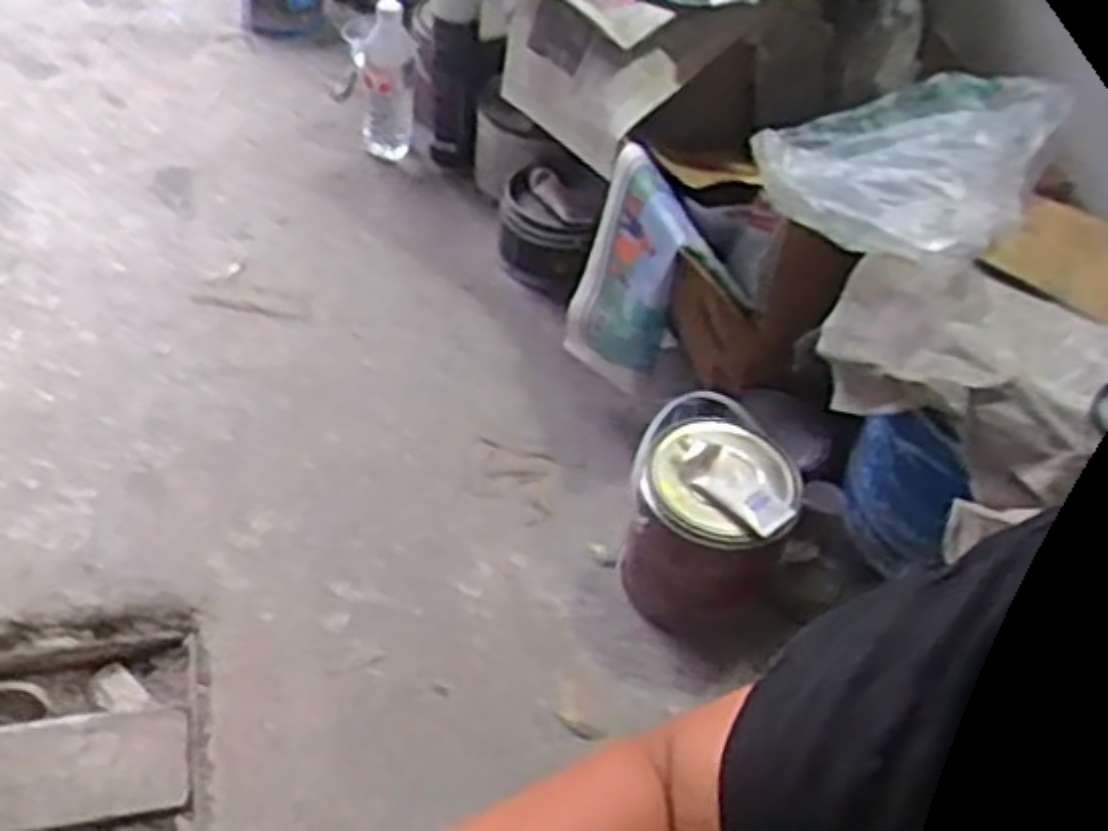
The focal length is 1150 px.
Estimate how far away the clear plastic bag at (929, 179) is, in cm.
109.7
